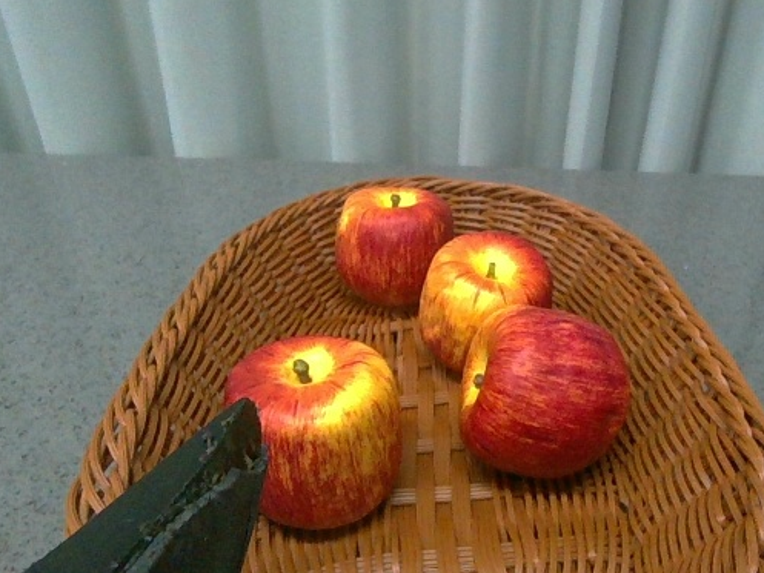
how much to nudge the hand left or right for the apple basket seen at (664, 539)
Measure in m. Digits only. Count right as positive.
+0.069
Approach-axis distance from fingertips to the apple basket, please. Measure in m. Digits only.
0.067
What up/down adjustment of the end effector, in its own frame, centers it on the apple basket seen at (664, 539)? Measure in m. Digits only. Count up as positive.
-0.125
